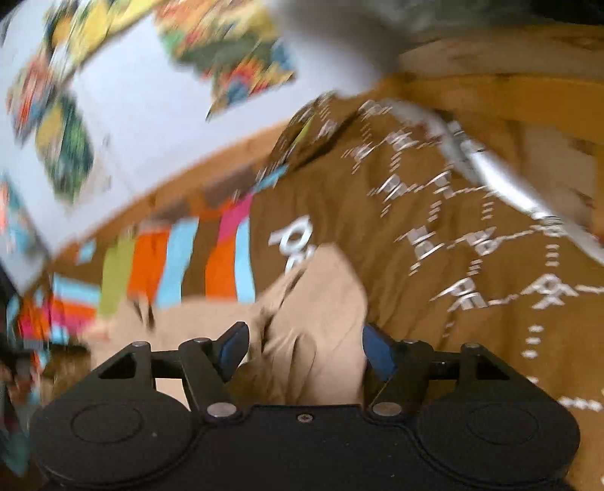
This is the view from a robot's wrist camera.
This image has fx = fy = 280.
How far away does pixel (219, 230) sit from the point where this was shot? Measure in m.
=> 0.581 meters.
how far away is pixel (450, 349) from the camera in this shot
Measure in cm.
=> 17.7 centimeters.
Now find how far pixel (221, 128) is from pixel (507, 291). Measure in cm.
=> 68.1 centimeters.
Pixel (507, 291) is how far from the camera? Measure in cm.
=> 16.9 centimeters.
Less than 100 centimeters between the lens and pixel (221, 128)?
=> Yep.
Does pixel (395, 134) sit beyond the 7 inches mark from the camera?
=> Yep.
